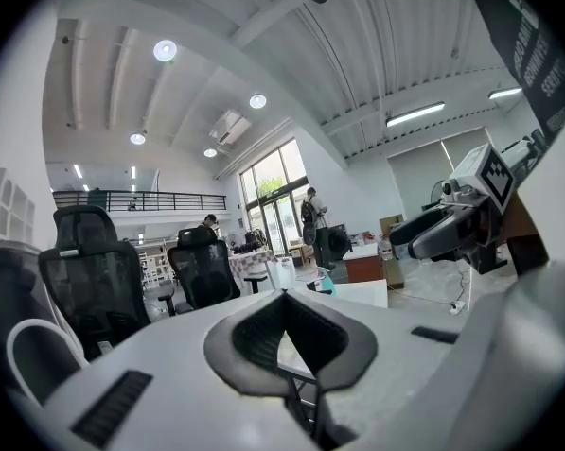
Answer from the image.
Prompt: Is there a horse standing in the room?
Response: No, there is no horse in the room.

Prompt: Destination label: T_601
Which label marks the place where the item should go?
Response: The item should go to the place labelled T_601.

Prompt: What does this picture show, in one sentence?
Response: It shows a fisheye view from a robot's camera of a bright, high-ceilinged workspace with black office chairs, people in the background, a tall window and a dark gripper in the foreground.

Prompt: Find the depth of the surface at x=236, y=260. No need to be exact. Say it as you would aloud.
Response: One hundred ninety-three centimetres.

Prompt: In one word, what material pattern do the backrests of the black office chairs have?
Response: Mesh

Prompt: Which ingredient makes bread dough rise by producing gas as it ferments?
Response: Yeast

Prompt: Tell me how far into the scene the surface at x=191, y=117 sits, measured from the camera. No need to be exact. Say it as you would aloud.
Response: Four hundred eleven centimetres.

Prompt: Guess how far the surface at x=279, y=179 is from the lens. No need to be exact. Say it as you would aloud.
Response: Five hundred sixty-eight centimetres.

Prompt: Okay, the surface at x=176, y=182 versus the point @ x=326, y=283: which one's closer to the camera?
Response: The point @ x=326, y=283.

